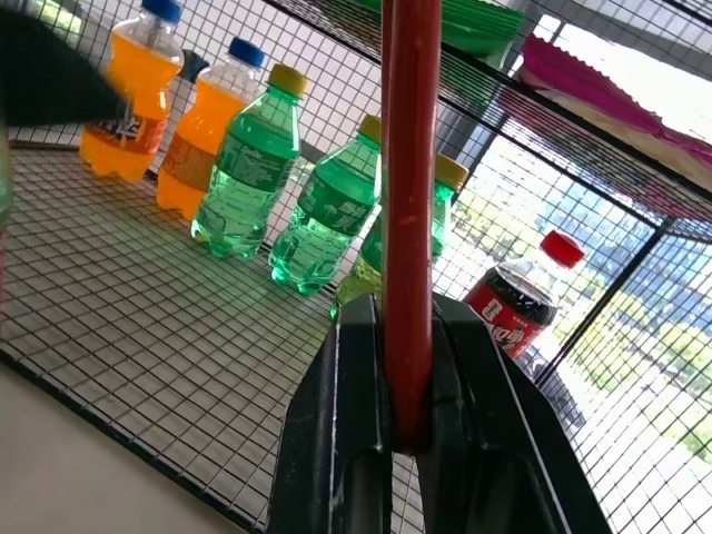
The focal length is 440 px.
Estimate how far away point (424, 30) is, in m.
0.062
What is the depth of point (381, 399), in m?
0.062
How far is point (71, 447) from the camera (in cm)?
16.8
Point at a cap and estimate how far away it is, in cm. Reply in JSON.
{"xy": [560, 245], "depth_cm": 32.2}
